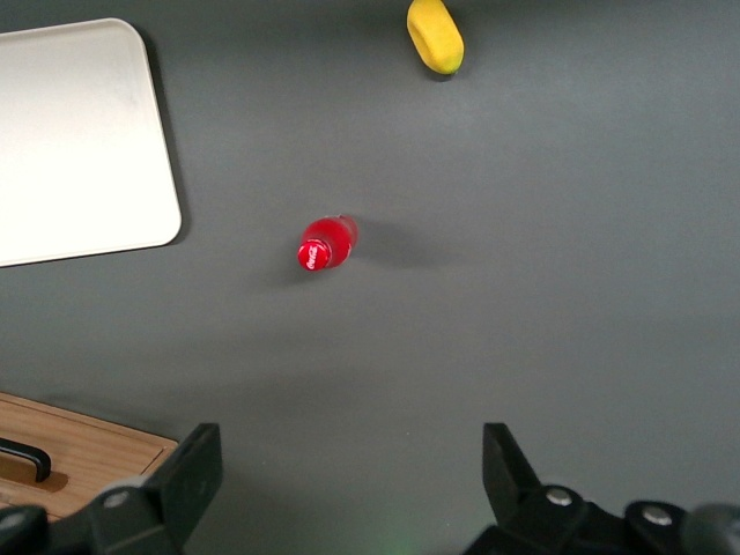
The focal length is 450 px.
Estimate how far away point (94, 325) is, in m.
0.598
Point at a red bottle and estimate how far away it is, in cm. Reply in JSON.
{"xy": [324, 245], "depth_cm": 45.9}
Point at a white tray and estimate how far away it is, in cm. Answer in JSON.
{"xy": [81, 139], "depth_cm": 54.8}
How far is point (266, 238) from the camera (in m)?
0.569
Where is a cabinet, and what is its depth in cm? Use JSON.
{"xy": [81, 444], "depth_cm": 57.3}
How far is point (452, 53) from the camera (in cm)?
49.2
